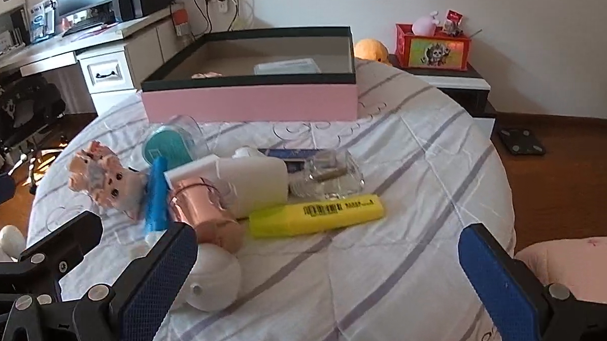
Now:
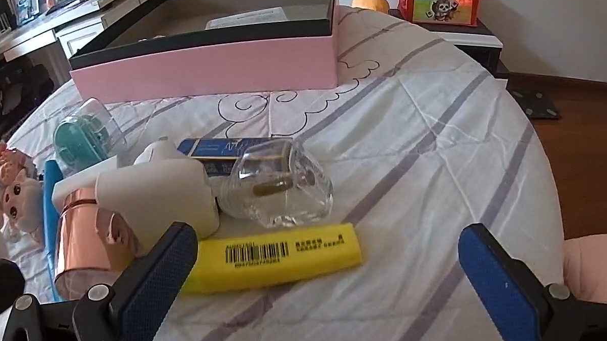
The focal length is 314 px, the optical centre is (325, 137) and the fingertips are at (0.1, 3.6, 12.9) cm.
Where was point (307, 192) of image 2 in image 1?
[352, 176]
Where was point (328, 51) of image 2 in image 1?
[353, 95]
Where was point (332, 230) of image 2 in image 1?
[366, 197]
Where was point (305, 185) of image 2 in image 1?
[352, 173]
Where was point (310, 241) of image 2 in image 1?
[354, 203]
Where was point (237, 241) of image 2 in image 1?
[309, 204]
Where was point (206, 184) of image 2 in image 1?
[289, 172]
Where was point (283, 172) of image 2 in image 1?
[338, 167]
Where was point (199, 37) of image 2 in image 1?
[252, 79]
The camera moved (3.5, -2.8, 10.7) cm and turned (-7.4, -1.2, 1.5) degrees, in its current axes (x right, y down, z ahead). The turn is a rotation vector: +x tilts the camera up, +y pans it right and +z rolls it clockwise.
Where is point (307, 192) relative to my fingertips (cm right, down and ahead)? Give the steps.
Match in image 1: (352, 176)
Lens distortion: small
Without the rotation = (352, 176) rotated by (7.4, 1.2, -1.5) degrees = (359, 134)
Parallax in y = 134 - 192 = -58 px
Pixels from centre = 134 - 137 = -3 px
Depth = (focal length × move down - pixels from centre × move ahead) / parallax = (314 × (-2.8) - (-3) × 10.7) / (-58) = (-879.2 - (-32.1)) / (-58) = -847.1 / (-58) = 14.6 cm
Right of the camera = (x - centre x) × depth / focal length = (307 - 325) × 14.6 / 314 = -0.8 cm
Down from the camera = (y - centre y) × depth / focal length = (192 - 137) × 14.6 / 314 = 2.6 cm
Offset = (right, down, depth) - fingertips = (-0.8, 2.6, 14.6) - (0.1, 3.6, 12.9) = (-0.9, -1.0, 1.7) cm
Would the fingertips close on that exact spot? no
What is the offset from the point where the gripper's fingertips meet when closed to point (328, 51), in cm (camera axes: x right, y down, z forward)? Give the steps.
Match in image 1: (353, 95)
Lens distortion: small
Without the rotation = (353, 95) rotated by (7.4, 1.2, -1.5) degrees = (359, 52)
Parallax in x = 359 - 328 = 31 px
Pixels from centre = 359 - 325 = 34 px
Depth = (focal length × move right - pixels from centre × move ahead) / parallax = (314 × 3.5 - 34 × 10.7) / 31 = (1099 - 363.8) / 31 = 735.2 / 31 = 23.7 cm
Right of the camera ≈ 0.2 cm
Down from the camera ≈ -6.7 cm
Offset = (right, down, depth) - fingertips = (0.2, -6.7, 23.7) - (0.1, 3.6, 12.9) = (0.1, -10.3, 10.8) cm
Would the fingertips close on that exact spot? no
